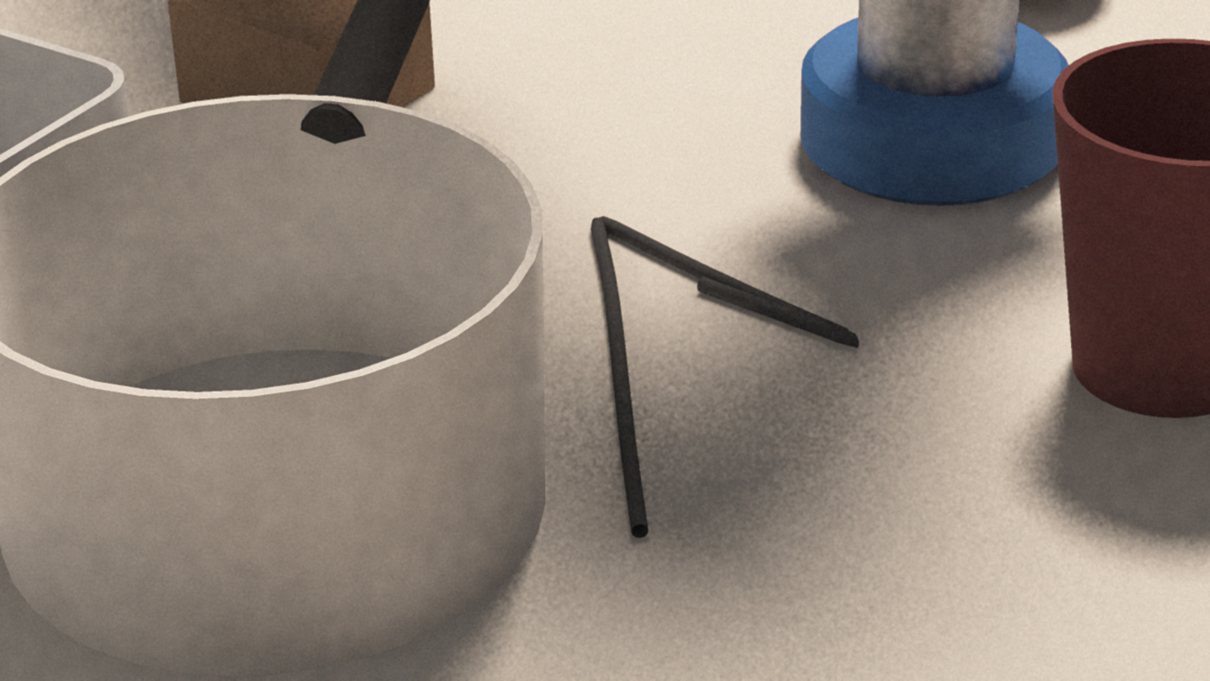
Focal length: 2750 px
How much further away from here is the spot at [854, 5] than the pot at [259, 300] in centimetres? Just about 22.6cm.
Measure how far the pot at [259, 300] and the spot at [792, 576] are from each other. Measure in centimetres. About 20.7cm.
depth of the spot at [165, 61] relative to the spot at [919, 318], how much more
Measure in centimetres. Around 17.3cm deeper.
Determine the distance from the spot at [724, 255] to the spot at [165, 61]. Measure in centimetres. Best guess: 26.7cm.
